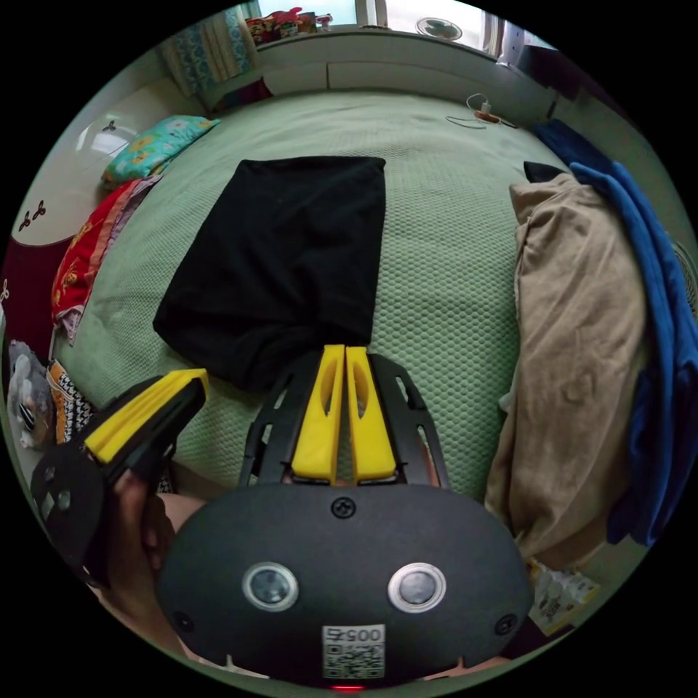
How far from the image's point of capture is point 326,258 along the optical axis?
18.5cm

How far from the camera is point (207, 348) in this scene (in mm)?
182

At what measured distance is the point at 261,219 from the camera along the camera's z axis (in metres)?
0.199

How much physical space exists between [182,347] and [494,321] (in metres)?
0.334

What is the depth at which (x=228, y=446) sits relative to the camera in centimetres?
17.5

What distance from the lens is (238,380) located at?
0.165m

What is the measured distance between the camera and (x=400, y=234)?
203 mm

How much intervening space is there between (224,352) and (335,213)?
0.191 m

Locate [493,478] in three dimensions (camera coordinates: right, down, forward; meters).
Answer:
(0.107, 0.095, 0.117)

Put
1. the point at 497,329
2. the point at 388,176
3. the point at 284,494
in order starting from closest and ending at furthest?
the point at 284,494 < the point at 497,329 < the point at 388,176

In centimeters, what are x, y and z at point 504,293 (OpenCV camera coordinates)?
(15.9, -6.4, 17.4)

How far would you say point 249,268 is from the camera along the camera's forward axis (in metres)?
0.188

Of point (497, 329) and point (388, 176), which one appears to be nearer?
point (497, 329)

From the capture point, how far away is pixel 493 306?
0.569 feet

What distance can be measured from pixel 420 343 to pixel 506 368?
0.292 feet

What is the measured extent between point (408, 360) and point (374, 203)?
189 mm

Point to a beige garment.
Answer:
(574, 350)
